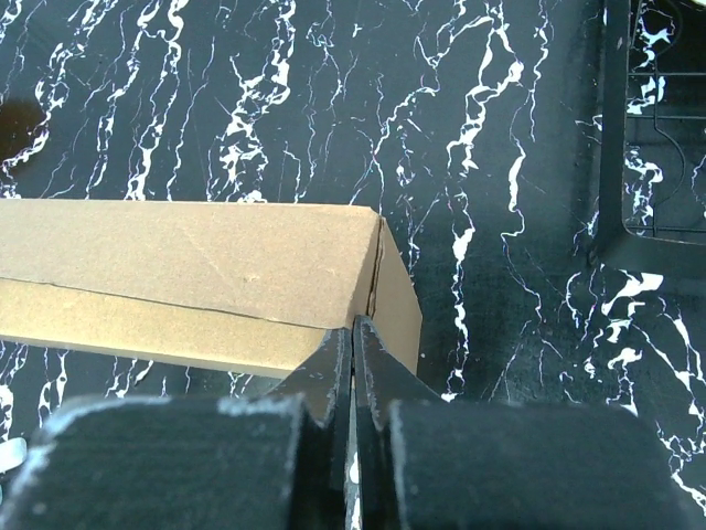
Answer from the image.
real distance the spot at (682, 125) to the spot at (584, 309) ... 16.3 cm
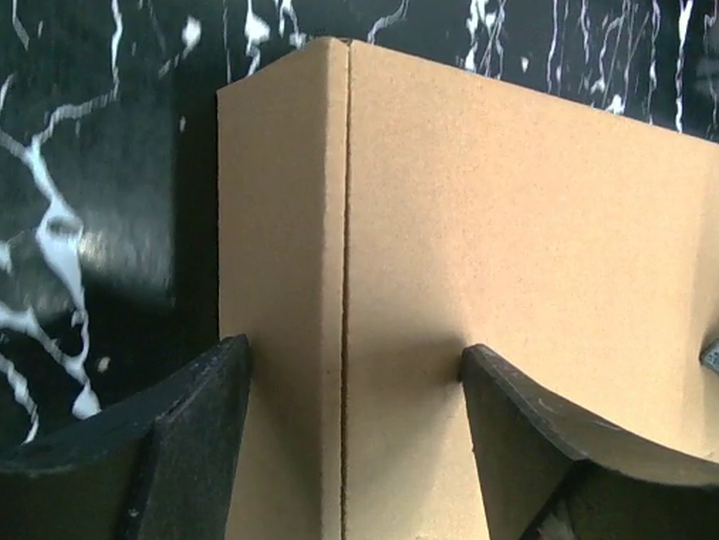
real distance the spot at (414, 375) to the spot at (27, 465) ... 9.0 cm
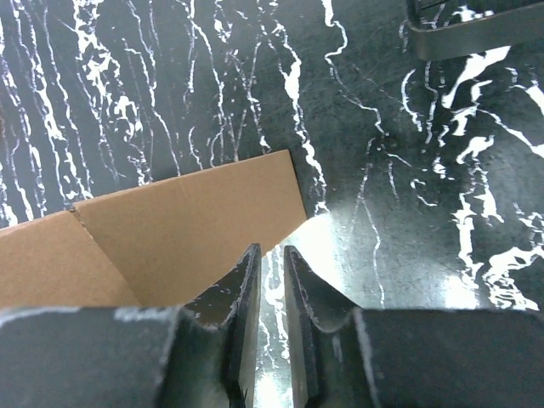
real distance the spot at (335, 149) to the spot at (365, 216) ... 5.6 cm
